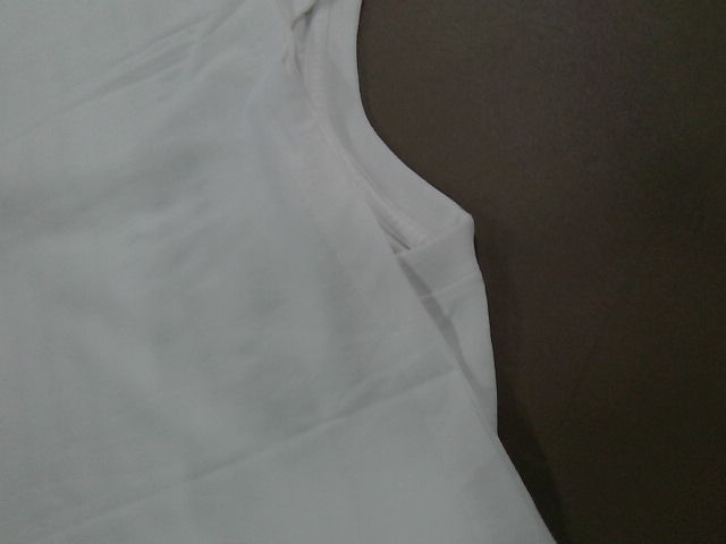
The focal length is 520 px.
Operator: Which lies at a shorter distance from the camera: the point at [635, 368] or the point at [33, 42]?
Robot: the point at [635, 368]
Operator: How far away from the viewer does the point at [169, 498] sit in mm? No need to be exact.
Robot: 235 mm
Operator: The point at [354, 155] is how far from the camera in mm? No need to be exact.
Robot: 245 mm
